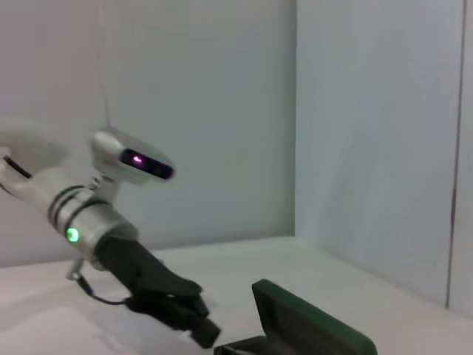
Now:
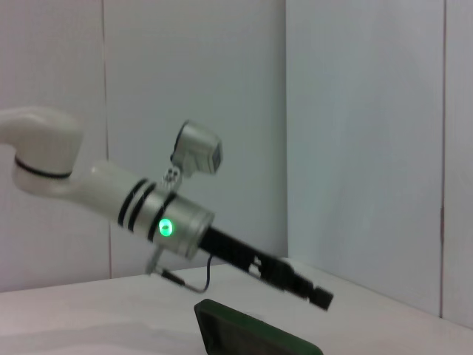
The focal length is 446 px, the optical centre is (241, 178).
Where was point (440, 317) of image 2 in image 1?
[446, 305]
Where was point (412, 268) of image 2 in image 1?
[419, 253]
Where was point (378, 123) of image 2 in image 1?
[390, 97]
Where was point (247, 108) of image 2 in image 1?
[253, 78]
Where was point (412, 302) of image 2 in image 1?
[418, 287]
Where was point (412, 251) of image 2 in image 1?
[421, 235]
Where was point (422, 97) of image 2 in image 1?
[438, 70]
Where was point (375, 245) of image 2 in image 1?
[382, 226]
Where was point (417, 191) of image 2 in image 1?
[428, 173]
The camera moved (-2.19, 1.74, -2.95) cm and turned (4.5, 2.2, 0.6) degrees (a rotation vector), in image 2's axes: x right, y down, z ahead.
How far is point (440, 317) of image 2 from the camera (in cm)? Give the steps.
Match in image 1: (446, 305)
Lens distortion: small
With the camera's turn undone = (446, 305) rotated by (-4.5, -2.2, -0.6) degrees = (432, 339)
Parallax in y = 339 - 317 = 22 px
Pixels from centre = 339 - 178 = 161 px
Depth = (focal length × move down - pixels from centre × move ahead) / parallax = (446 × 1.74 - 161 × (-2.95)) / 22 = (776.04 - (-474.95)) / 22 = 1250.99 / 22 = 56.9 cm
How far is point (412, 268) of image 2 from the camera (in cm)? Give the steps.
Match in image 1: (419, 253)
Lens distortion: small
With the camera's turn undone = (419, 253) rotated by (-4.5, -2.2, -0.6) degrees = (403, 286)
Parallax in y = 286 - 268 = 18 px
Pixels from centre = 286 - 178 = 108 px
Depth = (focal length × move down - pixels from centre × move ahead) / parallax = (446 × 1.74 - 108 × (-2.95)) / 18 = (776.04 - (-318.6)) / 18 = 1094.64 / 18 = 60.8 cm
